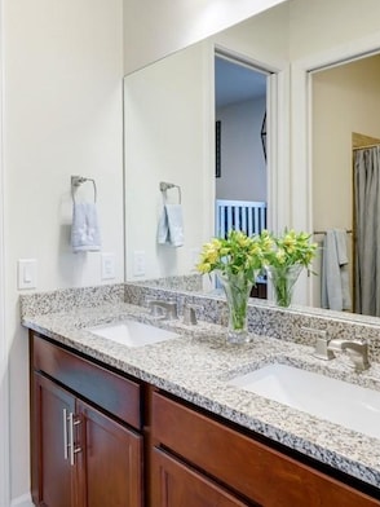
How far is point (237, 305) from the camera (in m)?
1.407
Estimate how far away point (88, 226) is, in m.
1.866
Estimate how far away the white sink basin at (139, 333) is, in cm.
176.6
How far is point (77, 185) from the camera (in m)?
1.921
